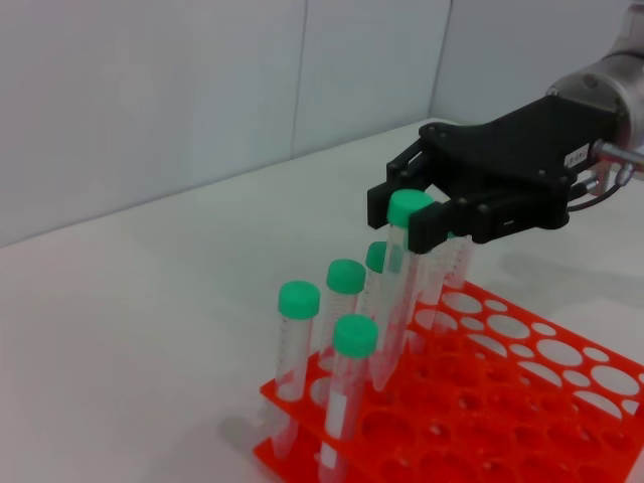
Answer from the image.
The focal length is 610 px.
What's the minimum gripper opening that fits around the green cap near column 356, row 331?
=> 20 mm.
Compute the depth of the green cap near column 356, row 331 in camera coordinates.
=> 285 mm.
